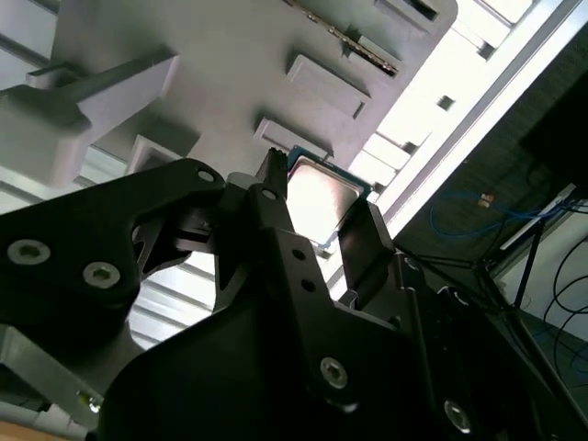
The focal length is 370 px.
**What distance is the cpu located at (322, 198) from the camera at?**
It's about 6.2 inches away.

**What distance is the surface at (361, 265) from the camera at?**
It's about 5.5 inches away.

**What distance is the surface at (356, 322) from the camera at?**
It's about 3.4 inches away.

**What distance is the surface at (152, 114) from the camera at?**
It's about 10.3 inches away.

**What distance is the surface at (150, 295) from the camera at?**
It's about 14.5 inches away.

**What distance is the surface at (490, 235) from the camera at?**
It's about 52.6 inches away.

